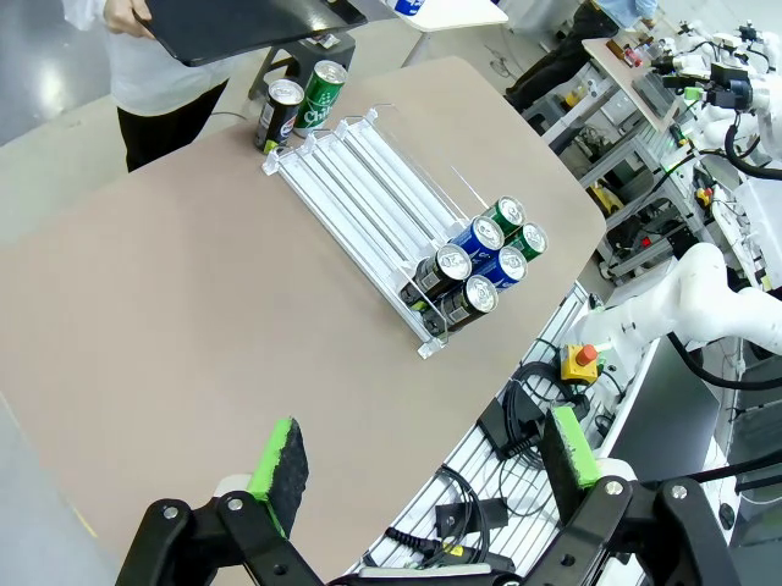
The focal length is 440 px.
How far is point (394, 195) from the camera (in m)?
0.727
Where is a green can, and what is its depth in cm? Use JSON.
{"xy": [506, 213], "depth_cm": 62.6}
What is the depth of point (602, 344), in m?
0.947
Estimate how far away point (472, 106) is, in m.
0.955
